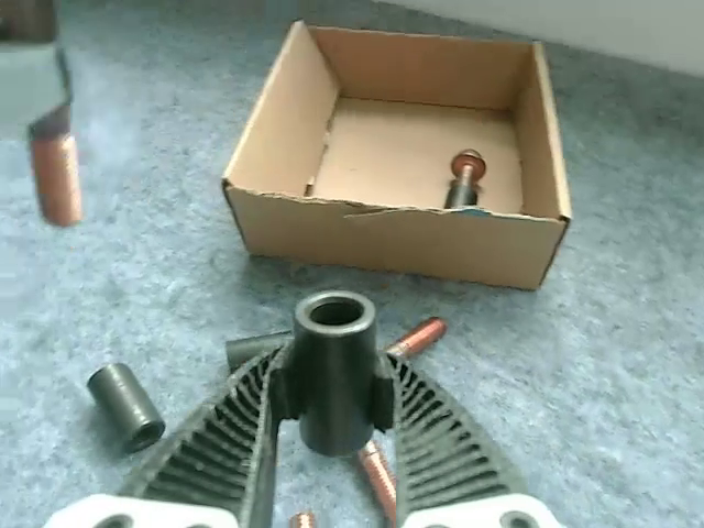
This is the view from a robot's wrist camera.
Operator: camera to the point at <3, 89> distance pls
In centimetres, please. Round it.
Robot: Roughly 9 centimeters
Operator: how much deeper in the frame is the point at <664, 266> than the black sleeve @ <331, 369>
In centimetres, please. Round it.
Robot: Roughly 16 centimeters
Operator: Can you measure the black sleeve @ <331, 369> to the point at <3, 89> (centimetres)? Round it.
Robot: Roughly 8 centimeters
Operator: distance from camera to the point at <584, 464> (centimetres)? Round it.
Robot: Roughly 19 centimeters
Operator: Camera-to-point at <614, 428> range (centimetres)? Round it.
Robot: Roughly 20 centimeters
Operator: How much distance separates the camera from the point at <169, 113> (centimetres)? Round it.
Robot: Roughly 35 centimeters
